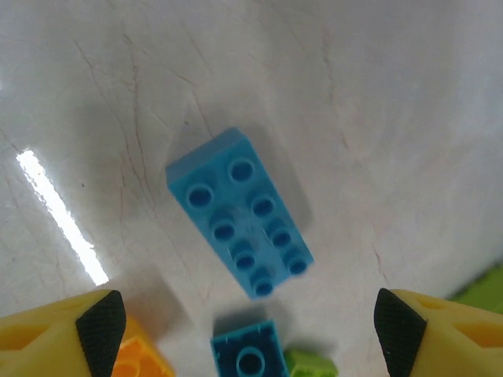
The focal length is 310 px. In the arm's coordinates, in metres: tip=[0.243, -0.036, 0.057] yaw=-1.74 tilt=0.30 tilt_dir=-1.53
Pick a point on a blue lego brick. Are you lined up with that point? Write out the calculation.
Blue lego brick: pixel (221, 184)
Going straight down, the gripper lands at: (228, 258)
Gap right in the picture ≈ -0.001 m
Gap up in the picture ≈ 0.029 m
Picture right, in the arm's axes = (cos(yaw), sin(yaw)) = (cos(-1.74), sin(-1.74)) = (-0.168, -0.986)
Picture up, in the arm's axes = (-sin(yaw), cos(yaw)) = (0.986, -0.168)
Move = gap right × picture right + gap up × picture up = -0.001 × (-0.168, -0.986) + 0.029 × (0.986, -0.168) = (0.029, -0.004) m
New position = tip + move = (0.243, -0.036) + (0.029, -0.004) = (0.272, -0.040) m
Distance to move = √(0.029² + (-0.004)²) = 0.029 m
Lined up (within 0.02 m)? 0.029 ≥ 0.02, so no
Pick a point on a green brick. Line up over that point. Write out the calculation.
Green brick: pixel (304, 364)
Going straight down, the gripper lands at: (228, 258)
Gap right in the picture ≈ 0.041 m
Gap up in the picture ≈ -0.083 m
Picture right, in the arm's axes = (cos(yaw), sin(yaw)) = (cos(-1.74), sin(-1.74)) = (-0.168, -0.986)
Picture up, in the arm's axes = (-sin(yaw), cos(yaw)) = (0.986, -0.168)
Move = gap right × picture right + gap up × picture up = 0.041 × (-0.168, -0.986) + (-0.083) × (0.986, -0.168) = (-0.089, -0.026) m
New position = tip + move = (0.243, -0.036) + (-0.089, -0.026) = (0.154, -0.062) m
Distance to move = √((-0.089)² + (-0.026)²) = 0.093 m
Lined up to begin with (within 0.02 m)? 0.093 ≥ 0.02, so no
